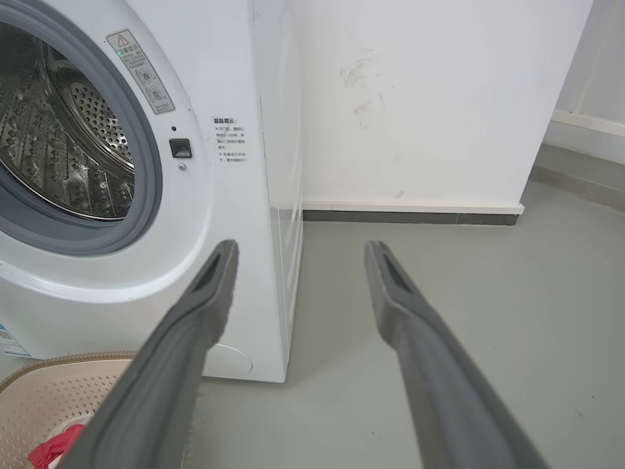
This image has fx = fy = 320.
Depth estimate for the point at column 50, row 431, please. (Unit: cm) About 52.2 cm.
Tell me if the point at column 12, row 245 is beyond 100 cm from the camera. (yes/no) no
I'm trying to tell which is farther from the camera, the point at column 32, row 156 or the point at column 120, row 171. the point at column 120, row 171
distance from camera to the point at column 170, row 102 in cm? 32.4 cm.
